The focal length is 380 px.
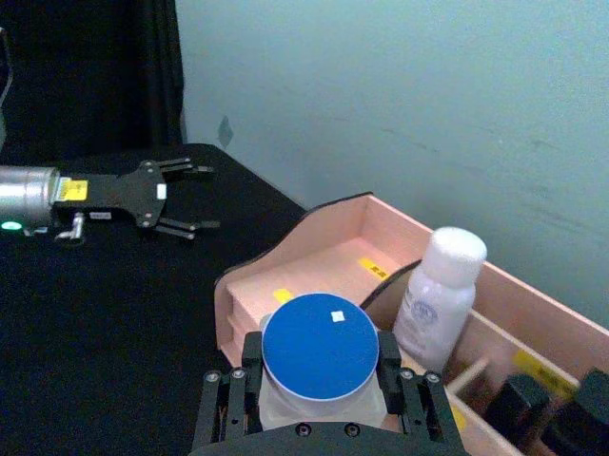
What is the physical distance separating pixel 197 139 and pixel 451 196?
714mm

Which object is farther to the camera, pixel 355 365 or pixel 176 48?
pixel 176 48

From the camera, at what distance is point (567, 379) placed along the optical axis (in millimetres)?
234

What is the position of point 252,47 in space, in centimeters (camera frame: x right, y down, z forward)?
(-8.8, -32.3, 66.2)

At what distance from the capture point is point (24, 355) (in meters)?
0.36

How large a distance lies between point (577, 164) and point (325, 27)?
0.36 metres

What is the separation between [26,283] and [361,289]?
0.39 meters

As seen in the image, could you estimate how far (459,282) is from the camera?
0.23 meters

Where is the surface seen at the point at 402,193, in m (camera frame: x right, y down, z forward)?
(0.131, -0.046, 0.486)

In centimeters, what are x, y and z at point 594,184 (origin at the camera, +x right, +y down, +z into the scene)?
(25.2, -3.8, 32.0)

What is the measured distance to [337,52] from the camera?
50.9 cm

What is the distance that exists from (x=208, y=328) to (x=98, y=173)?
0.45m

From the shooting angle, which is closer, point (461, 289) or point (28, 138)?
point (461, 289)

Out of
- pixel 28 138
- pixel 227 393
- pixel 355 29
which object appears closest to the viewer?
pixel 227 393

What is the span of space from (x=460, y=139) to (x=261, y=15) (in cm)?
41.1

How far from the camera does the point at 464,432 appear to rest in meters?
0.23

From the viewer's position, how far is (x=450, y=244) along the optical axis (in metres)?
0.23

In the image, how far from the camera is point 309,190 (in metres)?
0.64

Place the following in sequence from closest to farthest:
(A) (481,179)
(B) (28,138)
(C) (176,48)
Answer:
(A) (481,179)
(B) (28,138)
(C) (176,48)

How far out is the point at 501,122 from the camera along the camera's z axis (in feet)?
1.20

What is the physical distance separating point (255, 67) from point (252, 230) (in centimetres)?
30.5

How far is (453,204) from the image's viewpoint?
17.03 inches

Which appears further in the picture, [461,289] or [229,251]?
[229,251]
